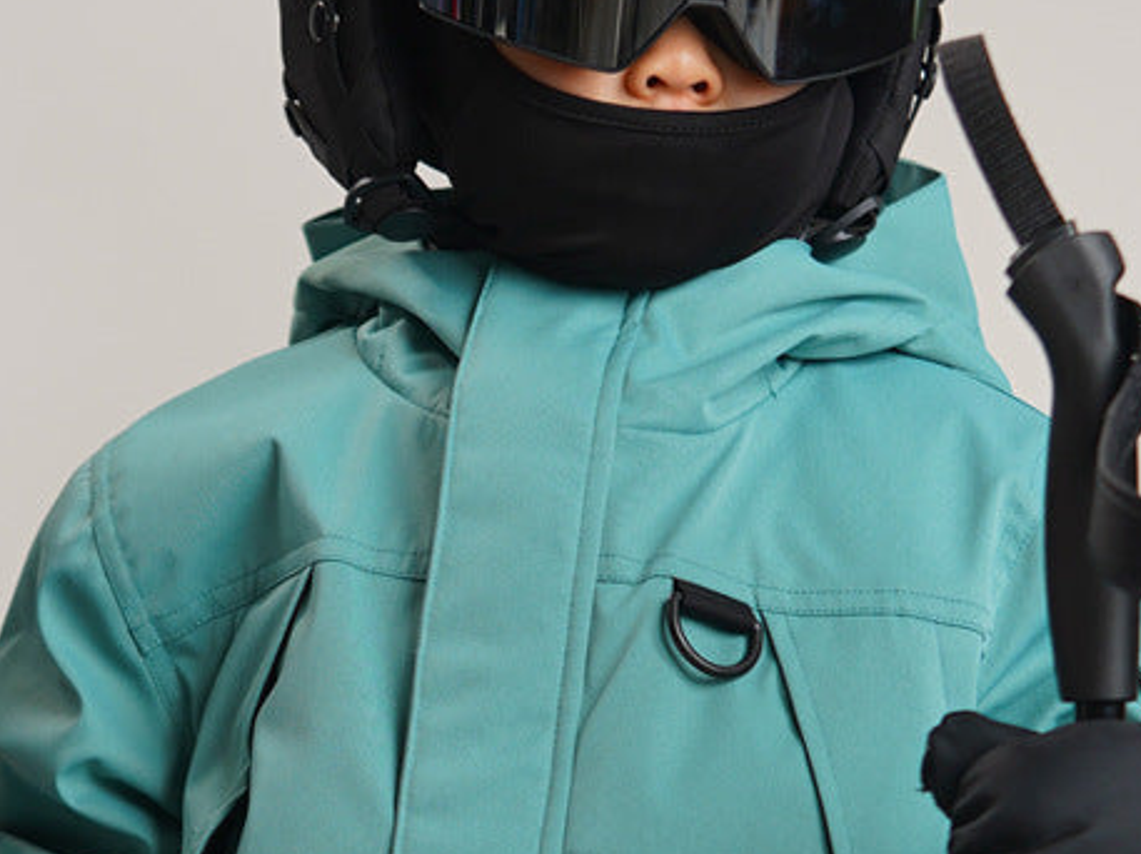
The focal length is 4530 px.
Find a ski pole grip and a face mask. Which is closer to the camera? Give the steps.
Ski pole grip: pixel (1072, 455), depth: about 144.8 cm
Face mask: pixel (622, 168), depth: about 163.1 cm
Depths: 144.8 < 163.1
Closer: ski pole grip
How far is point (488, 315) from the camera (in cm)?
165.5
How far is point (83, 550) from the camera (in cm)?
170.0
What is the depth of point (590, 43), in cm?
161.7
